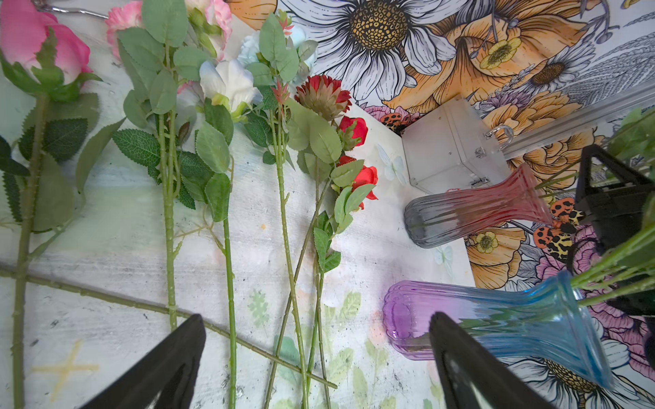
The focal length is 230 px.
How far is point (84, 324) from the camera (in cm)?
16.6
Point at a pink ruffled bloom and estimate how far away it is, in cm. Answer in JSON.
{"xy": [124, 19], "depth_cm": 20.6}
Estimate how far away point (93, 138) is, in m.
0.175
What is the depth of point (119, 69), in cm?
23.3
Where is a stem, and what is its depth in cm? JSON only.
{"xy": [55, 284], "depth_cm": 15.9}
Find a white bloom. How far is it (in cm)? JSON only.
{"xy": [226, 81], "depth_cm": 24.7}
